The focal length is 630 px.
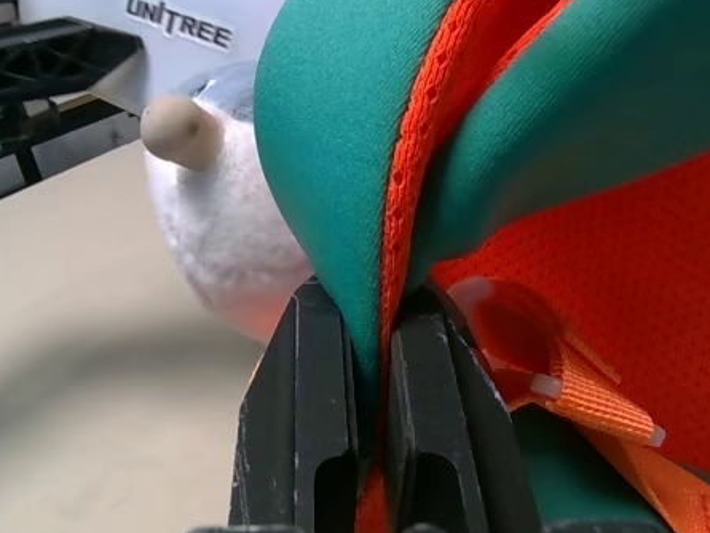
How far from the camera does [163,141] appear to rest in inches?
5.50

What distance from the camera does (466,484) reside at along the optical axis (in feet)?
0.25

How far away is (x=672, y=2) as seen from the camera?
7.7 centimetres

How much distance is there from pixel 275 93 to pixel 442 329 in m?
0.05

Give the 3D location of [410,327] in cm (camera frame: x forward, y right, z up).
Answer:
(10.2, 0.9, -1.0)

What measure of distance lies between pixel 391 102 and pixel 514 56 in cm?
1.8

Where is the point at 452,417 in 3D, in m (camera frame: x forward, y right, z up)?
(0.085, 0.013, -0.020)

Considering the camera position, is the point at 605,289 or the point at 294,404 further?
the point at 605,289

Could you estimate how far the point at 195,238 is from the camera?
5.82 inches

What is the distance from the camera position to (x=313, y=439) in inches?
3.17

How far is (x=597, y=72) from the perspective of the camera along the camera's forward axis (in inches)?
3.29

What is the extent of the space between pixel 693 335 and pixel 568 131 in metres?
0.11

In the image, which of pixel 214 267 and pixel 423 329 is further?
pixel 214 267

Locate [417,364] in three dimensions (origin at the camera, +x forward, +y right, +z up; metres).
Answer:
(0.094, 0.009, -0.015)

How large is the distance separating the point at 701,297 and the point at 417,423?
0.12 meters

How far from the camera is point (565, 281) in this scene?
6.94 inches

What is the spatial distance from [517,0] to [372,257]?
42mm

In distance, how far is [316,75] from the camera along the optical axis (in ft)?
0.32

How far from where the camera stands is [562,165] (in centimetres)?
9.8

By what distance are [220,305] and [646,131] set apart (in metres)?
0.10

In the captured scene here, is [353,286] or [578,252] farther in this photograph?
[578,252]
